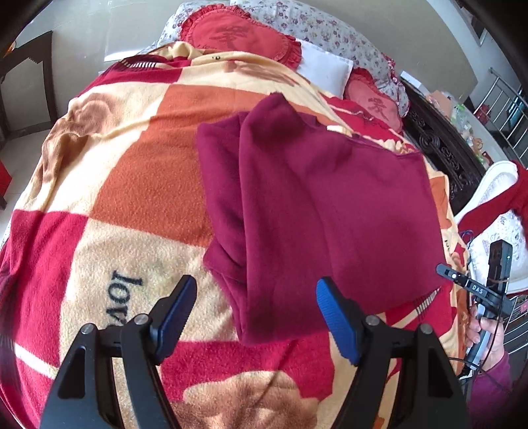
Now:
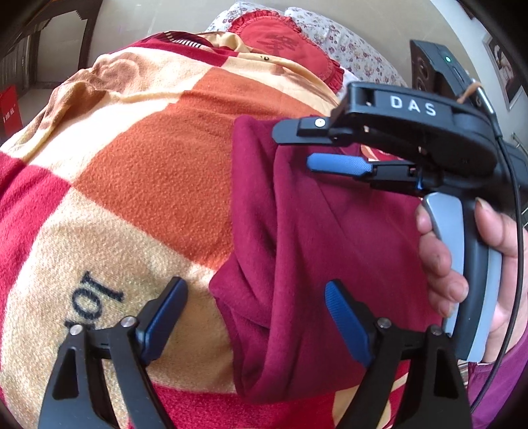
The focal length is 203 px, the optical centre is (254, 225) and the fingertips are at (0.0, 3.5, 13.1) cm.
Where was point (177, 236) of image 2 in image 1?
[171, 229]
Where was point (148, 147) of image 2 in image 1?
[136, 173]
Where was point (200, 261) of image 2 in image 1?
[193, 243]
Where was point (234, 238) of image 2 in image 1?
[212, 223]
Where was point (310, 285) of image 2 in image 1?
[277, 245]
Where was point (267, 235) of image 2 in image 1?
[234, 217]
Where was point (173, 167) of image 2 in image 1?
[158, 183]
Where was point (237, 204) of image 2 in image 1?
[209, 198]
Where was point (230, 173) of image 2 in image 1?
[201, 175]
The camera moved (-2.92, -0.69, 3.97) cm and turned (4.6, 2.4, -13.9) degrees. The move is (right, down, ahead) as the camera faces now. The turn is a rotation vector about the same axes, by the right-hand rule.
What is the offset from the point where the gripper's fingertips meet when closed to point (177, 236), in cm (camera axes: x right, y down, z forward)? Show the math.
Same point in image 1: (171, 229)
Lens distortion: too large to triangulate
Depth ≈ 11.3 cm
Right of the camera ≈ -4.6 cm
Down from the camera ≈ 0.6 cm
Offset = (right, down, depth) - fingertips = (-4.6, 0.6, 11.3) - (0.0, 3.5, 13.1) = (-4.6, -2.9, -1.8) cm
Would the fingertips close on that exact spot? no
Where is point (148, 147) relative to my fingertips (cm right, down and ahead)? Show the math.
Same point in image 1: (136, 173)
Lens distortion: too large to triangulate
Depth ≈ 11.9 cm
Right of the camera ≈ -7.3 cm
Down from the camera ≈ -5.4 cm
Offset = (right, down, depth) - fingertips = (-7.3, -5.4, 11.9) - (0.0, 3.5, 13.1) = (-7.3, -8.9, -1.2) cm
Would the fingertips close on that exact spot? no
